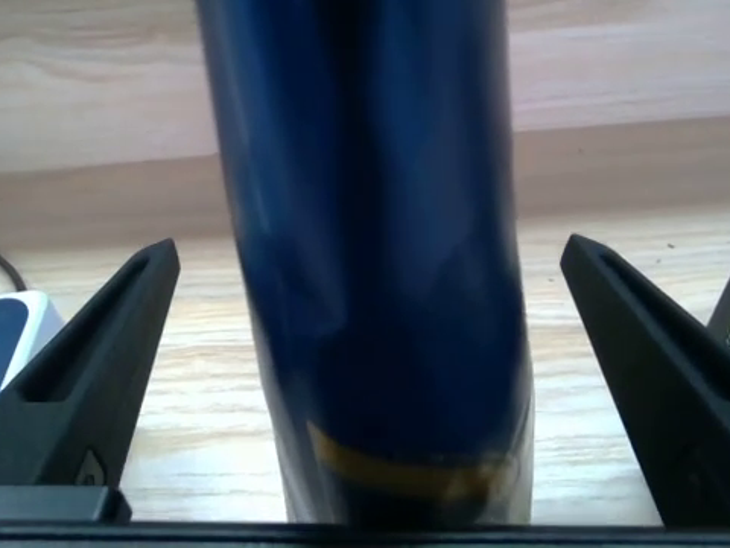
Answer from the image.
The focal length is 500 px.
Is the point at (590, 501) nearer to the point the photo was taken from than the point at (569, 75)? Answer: Yes
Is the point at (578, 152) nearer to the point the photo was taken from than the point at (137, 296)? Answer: No
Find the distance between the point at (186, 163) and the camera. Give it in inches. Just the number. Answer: 15.6
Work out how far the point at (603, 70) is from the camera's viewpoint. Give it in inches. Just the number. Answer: 15.1
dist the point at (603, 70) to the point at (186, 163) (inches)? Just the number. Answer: 13.1
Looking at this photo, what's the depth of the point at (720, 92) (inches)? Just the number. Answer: 15.5
